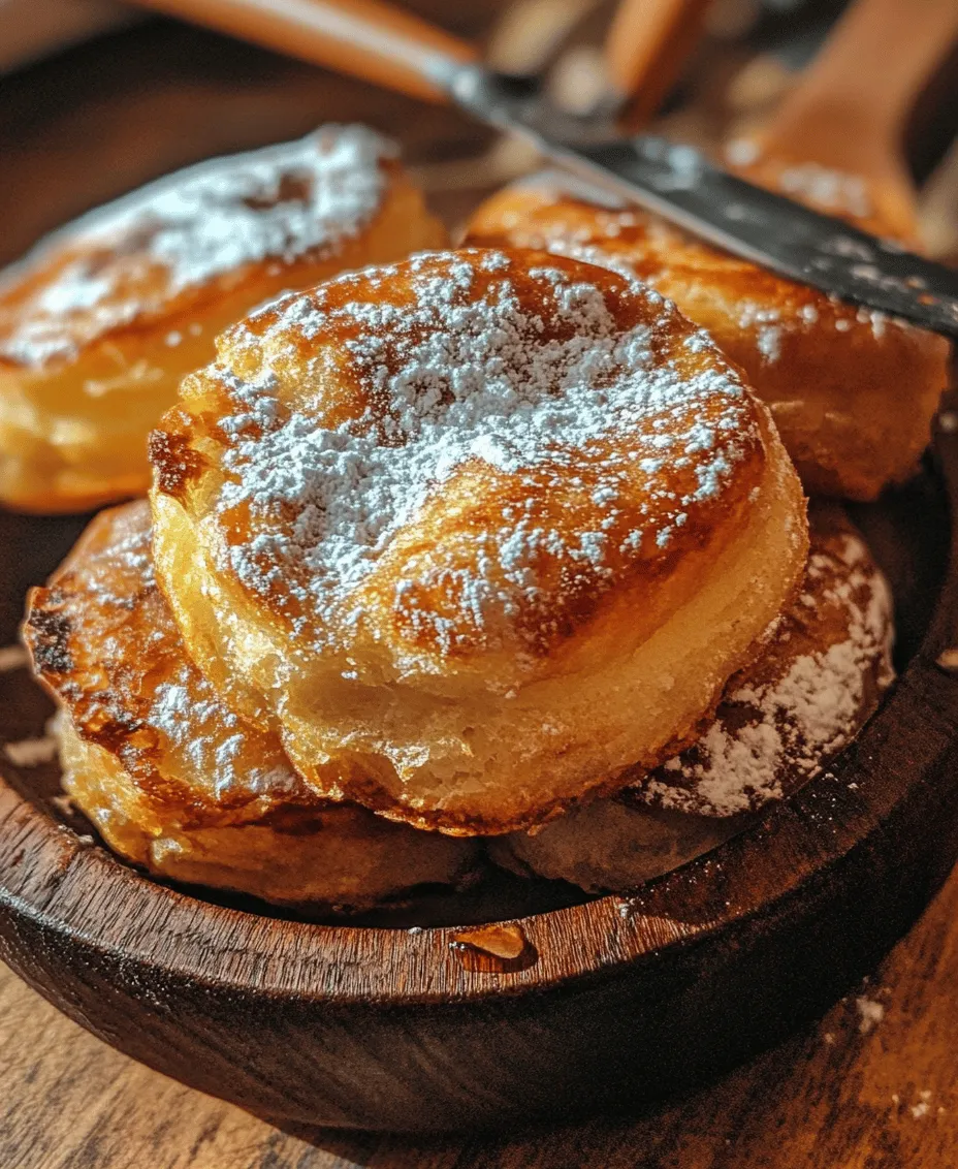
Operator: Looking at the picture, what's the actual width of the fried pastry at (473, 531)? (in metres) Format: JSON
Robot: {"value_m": 0.078}
